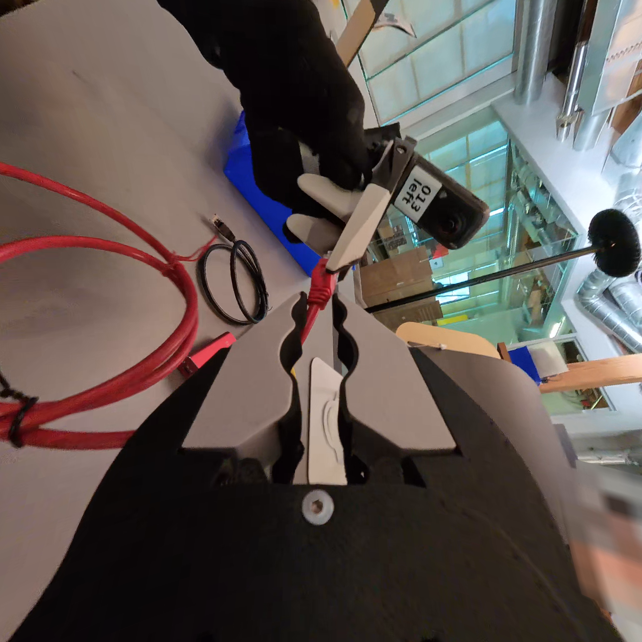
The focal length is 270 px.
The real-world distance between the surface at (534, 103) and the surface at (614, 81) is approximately 1569 mm.
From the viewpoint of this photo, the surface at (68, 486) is 171 mm away.
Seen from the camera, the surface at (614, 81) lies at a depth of 2514 mm.
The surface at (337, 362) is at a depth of 625 mm.
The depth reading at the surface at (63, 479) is 170 mm.
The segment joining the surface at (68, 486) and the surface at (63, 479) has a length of 5 mm.
